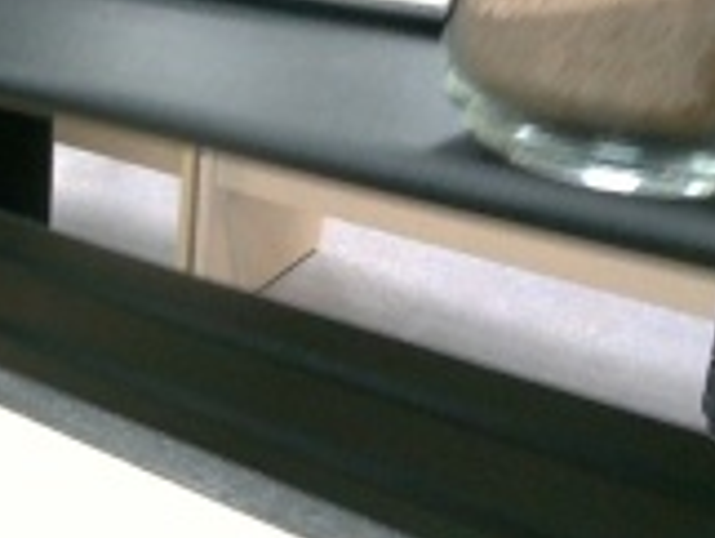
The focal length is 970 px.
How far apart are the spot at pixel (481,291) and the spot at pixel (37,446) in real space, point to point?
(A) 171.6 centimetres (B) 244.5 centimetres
(A)

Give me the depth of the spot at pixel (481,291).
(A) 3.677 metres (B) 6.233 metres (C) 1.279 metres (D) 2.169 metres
(D)

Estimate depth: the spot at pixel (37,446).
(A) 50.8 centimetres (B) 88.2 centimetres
(A)

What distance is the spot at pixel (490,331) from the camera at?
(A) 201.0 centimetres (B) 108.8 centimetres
(A)

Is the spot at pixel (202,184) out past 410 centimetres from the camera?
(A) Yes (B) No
(B)

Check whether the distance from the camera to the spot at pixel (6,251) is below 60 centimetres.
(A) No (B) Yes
(B)

